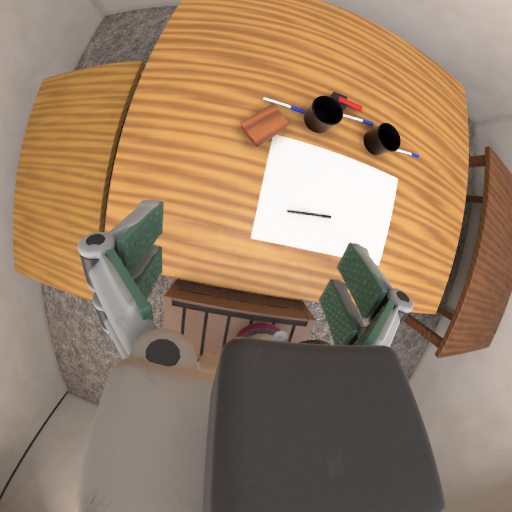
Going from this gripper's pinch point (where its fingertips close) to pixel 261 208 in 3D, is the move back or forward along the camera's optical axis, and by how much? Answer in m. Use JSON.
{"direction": "forward", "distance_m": 0.574}

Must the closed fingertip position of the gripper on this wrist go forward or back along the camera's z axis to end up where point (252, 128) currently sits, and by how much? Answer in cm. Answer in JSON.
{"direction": "forward", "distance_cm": 46.9}

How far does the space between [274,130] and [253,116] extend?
0.263ft

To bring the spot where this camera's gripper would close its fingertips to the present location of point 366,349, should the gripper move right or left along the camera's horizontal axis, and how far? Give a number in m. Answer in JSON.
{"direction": "right", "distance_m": 0.021}

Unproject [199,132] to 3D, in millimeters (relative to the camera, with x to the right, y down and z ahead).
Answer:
(-186, -406, 639)

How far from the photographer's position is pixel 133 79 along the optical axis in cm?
76.0

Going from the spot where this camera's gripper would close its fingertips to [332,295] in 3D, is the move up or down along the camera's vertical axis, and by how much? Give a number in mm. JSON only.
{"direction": "down", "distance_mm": 25}

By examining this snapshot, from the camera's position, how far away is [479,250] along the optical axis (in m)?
0.834

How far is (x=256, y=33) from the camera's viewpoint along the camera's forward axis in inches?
21.72

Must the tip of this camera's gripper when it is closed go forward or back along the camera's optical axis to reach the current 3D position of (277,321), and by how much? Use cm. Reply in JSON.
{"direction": "forward", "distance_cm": 56.4}

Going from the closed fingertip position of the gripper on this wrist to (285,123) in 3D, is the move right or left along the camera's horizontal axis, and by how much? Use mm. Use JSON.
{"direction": "right", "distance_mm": 95}

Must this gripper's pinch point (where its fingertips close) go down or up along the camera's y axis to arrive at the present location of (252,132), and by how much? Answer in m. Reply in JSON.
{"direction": "up", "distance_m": 0.378}

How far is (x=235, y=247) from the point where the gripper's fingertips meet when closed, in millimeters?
603

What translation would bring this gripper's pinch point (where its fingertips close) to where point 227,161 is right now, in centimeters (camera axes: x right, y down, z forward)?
(-8.9, -30.5, 53.4)

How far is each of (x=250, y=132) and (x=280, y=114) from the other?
0.382ft

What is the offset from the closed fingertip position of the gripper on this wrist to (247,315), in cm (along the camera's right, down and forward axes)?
(-2.4, 18.7, 55.0)

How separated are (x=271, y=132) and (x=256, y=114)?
77 mm

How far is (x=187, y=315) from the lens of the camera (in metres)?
0.661

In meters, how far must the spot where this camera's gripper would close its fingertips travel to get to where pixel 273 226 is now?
0.601

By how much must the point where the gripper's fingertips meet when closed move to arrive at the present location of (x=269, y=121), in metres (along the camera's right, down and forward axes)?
(0.044, -0.418, 0.468)
